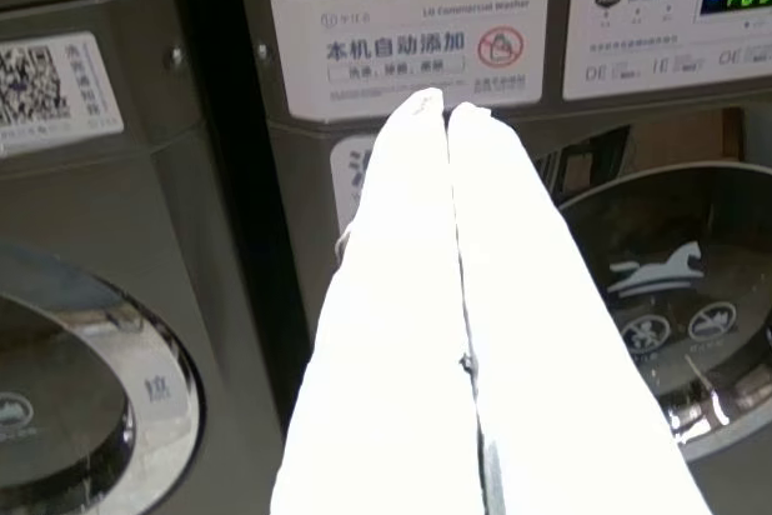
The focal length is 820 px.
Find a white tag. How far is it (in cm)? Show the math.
Location: (377, 44)
Endpoints: (280, 58), (544, 41)
Span in pixels = sqrt((544 - 280)^2 + (58 - 41)^2) = 265 px
Actual span ≈ 19.1 cm
Distance = focal length * actual span / span in pixels = 820 * 19.1 / 265 = 59.1 cm
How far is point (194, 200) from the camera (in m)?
0.692
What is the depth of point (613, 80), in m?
0.619
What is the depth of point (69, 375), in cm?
79.9
